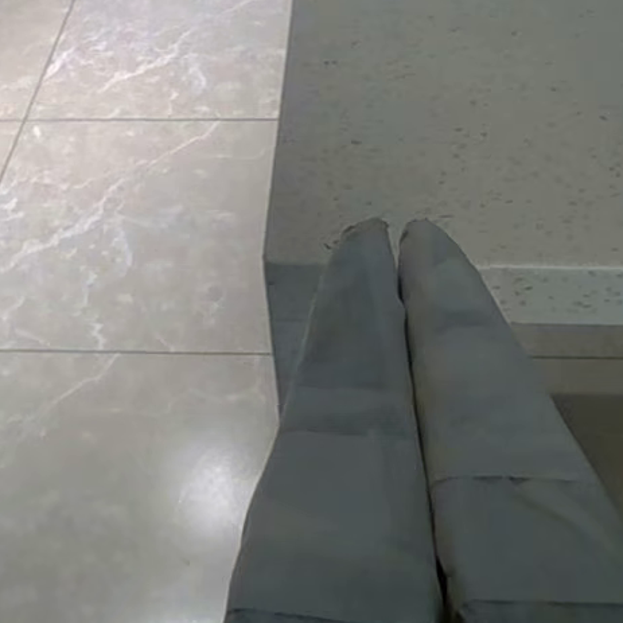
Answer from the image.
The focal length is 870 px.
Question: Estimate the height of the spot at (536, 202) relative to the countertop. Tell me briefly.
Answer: Measured up from the countertop, the spot at (536, 202) is at 0.0 inches.

